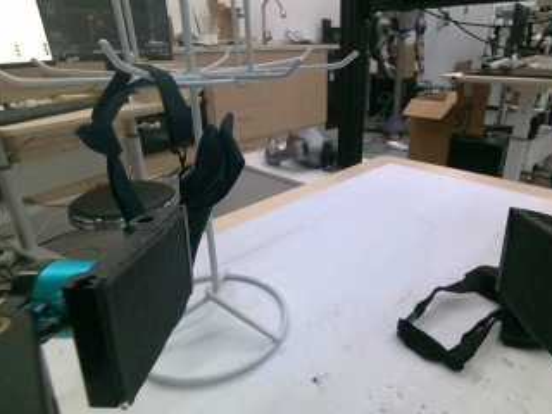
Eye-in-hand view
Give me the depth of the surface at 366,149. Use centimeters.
About 312.0 centimeters from the camera.
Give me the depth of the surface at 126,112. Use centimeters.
142.2 centimeters or so.
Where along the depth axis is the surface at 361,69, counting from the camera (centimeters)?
Estimated at 141.8 centimeters.
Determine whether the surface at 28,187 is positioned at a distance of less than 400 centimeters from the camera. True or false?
True.
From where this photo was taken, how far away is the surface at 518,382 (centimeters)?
The surface at 518,382 sits about 24.8 centimeters away.
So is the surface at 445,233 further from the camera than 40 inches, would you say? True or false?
False.
